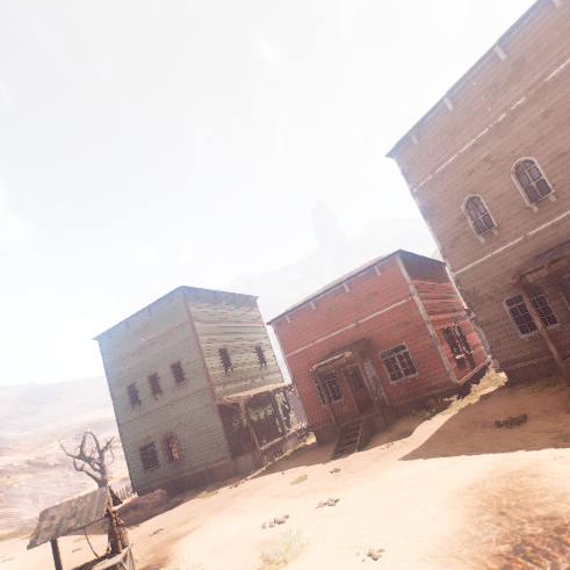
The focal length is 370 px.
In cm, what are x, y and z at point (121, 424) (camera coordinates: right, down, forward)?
(-1046, 901, 2373)

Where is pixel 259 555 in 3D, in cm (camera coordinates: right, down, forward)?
(-51, 550, 727)

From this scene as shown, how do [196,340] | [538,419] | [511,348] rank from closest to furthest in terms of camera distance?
1. [538,419]
2. [511,348]
3. [196,340]

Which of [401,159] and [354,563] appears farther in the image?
[401,159]

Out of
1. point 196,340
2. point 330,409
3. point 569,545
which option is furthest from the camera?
point 196,340

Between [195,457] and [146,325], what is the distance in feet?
28.0

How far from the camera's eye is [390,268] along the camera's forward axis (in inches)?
661

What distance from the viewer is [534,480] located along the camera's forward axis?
19.9 ft

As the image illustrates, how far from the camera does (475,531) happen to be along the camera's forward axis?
518 cm

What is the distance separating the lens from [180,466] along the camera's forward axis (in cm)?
2113

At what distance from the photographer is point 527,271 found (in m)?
10.6

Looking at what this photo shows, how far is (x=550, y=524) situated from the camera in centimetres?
466

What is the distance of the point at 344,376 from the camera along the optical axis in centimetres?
1790

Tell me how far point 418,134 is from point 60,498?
42772 mm

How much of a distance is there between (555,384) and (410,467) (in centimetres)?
557

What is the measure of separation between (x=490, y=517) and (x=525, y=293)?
25.4 ft

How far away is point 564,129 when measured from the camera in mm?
11399

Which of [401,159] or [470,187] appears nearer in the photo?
[470,187]

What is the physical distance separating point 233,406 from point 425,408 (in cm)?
992

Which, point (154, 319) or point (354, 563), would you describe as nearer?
point (354, 563)

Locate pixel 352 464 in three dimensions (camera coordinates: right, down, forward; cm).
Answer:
(224, 601, 1197)

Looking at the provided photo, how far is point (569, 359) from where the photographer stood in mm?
10318

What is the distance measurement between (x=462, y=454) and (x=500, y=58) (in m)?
12.7
